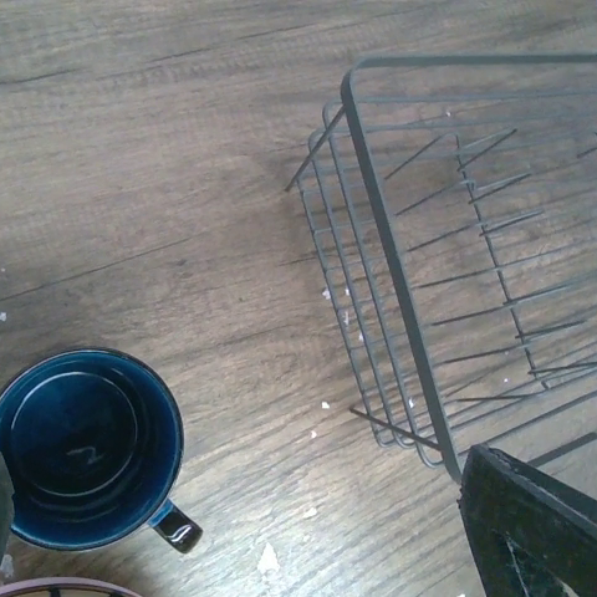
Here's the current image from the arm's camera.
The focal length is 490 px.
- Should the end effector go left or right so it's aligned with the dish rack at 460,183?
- right
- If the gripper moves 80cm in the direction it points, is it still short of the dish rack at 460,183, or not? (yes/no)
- no
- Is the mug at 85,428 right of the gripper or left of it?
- left
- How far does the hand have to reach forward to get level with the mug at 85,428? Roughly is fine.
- 16cm
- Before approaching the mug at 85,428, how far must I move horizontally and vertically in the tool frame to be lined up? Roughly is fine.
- 9cm to the left, then 12cm down
